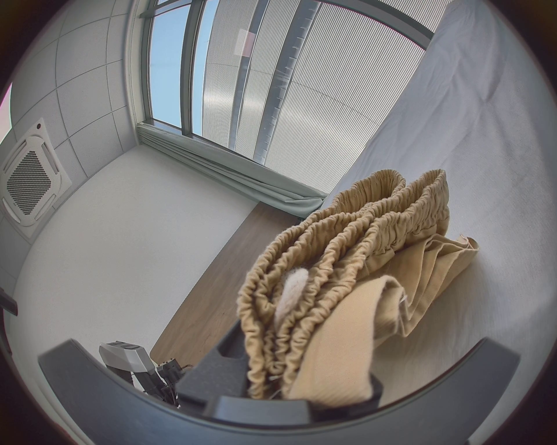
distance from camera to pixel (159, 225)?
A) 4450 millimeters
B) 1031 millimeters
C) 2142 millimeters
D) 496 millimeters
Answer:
B)
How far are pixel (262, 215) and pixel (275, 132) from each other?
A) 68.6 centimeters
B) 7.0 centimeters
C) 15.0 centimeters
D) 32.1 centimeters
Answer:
A)
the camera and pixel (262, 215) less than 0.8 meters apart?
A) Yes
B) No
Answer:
B)
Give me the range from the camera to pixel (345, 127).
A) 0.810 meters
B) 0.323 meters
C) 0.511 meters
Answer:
A)
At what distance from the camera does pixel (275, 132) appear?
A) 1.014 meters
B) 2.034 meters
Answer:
A)
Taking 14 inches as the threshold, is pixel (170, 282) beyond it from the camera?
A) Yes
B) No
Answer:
A)
